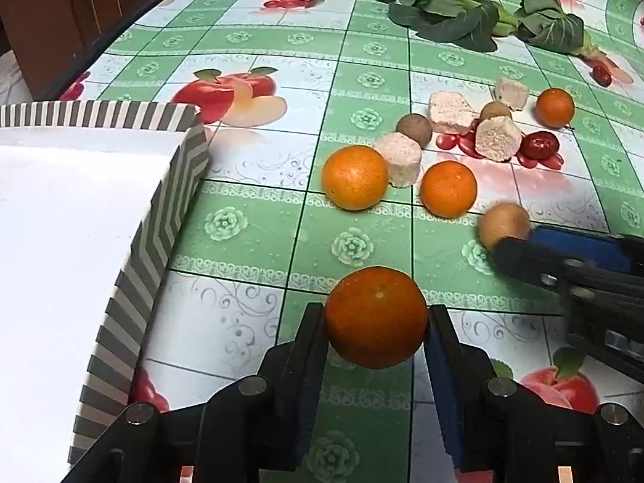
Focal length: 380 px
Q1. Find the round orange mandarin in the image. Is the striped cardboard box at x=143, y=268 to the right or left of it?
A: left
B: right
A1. A: left

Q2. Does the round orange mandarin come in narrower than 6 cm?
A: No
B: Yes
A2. B: Yes

